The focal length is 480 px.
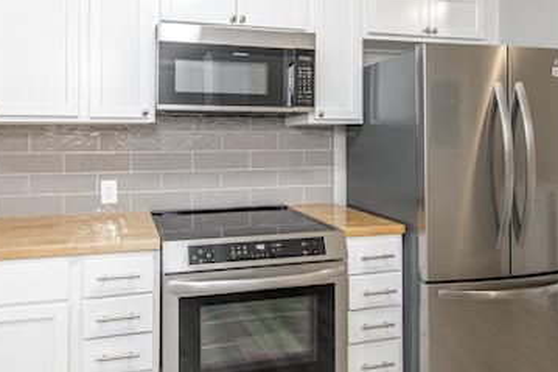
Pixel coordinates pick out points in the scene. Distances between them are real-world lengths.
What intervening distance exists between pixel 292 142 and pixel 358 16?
827mm

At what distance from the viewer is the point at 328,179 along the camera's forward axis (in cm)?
305

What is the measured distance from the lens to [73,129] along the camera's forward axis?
2528mm

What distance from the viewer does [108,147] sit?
2596mm

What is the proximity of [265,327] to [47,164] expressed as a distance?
142cm

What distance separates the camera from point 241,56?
231 centimetres

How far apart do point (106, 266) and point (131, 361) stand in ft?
1.33

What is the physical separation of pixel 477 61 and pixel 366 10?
28.0 inches

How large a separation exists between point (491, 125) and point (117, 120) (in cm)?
178

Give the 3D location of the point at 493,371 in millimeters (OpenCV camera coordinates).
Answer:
(991, 852, 2396)

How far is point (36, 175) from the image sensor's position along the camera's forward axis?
2489 mm

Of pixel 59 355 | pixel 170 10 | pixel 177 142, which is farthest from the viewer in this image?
pixel 177 142

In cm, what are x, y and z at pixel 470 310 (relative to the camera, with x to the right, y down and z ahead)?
(87, 56, 234)

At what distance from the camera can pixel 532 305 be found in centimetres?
244

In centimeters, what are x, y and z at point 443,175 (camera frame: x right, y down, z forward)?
(74, -6, 224)

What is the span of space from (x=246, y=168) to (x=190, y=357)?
1185 millimetres

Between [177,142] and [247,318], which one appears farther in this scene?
[177,142]

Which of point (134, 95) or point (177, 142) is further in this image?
point (177, 142)

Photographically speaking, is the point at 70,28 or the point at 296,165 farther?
the point at 296,165

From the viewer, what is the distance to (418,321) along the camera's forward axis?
7.70 feet

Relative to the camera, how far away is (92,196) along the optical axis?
8.48 feet

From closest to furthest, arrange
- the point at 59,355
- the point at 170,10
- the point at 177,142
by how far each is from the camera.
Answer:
the point at 59,355 < the point at 170,10 < the point at 177,142

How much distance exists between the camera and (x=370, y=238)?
236cm
